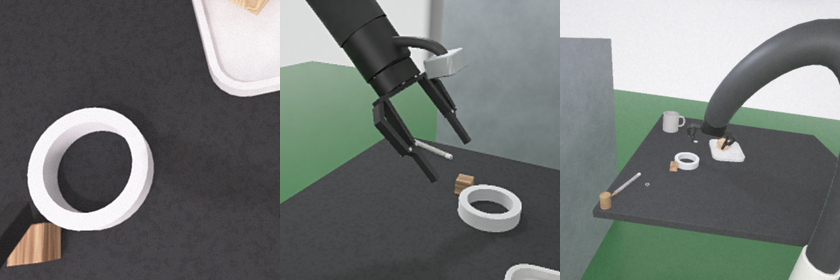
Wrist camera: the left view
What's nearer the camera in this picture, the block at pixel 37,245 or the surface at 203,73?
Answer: It looks like the block at pixel 37,245 is nearer.
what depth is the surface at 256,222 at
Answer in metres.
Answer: 0.217 metres or so.
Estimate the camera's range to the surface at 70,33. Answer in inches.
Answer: About 12.4 inches.
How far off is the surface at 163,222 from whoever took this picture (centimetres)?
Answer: Depth: 23.5 centimetres.
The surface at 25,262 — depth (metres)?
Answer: Roughly 0.224 metres from the viewpoint.
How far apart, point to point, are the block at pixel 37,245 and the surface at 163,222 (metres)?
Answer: It's about 0.096 metres.
